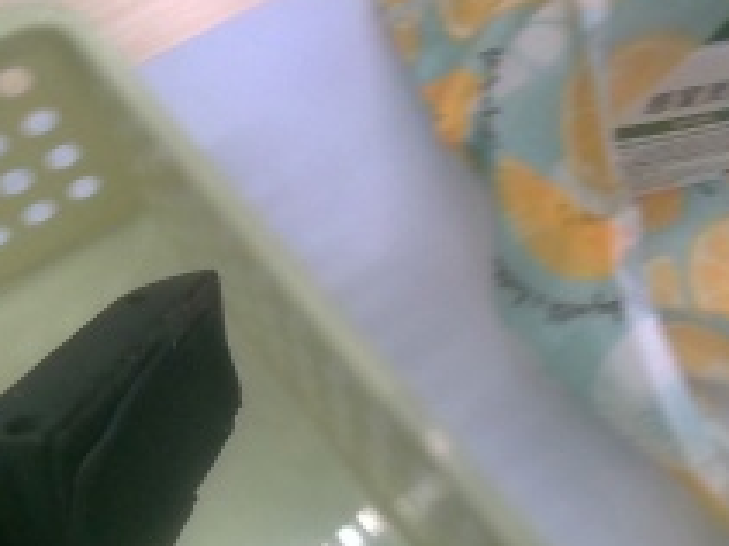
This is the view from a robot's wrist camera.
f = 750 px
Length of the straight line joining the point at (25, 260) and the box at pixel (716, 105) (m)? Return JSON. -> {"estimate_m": 0.22}
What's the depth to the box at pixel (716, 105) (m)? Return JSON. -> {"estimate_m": 0.22}
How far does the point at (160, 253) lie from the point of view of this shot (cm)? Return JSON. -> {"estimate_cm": 26}
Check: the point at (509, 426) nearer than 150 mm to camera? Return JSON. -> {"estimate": false}
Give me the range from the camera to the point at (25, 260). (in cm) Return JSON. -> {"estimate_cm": 25}
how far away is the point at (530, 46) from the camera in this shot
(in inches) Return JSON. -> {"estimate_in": 7}
